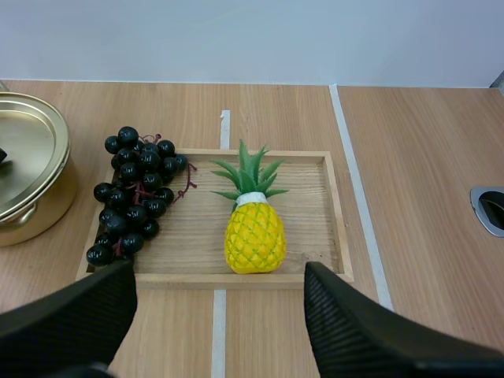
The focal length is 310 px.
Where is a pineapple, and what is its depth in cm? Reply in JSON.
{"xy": [254, 244], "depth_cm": 26.5}
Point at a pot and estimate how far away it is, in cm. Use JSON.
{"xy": [37, 169], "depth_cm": 29.0}
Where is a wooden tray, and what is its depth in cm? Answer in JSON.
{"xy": [184, 259], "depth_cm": 31.2}
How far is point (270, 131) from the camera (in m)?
0.421
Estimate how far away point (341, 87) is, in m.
0.475
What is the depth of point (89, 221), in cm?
34.0
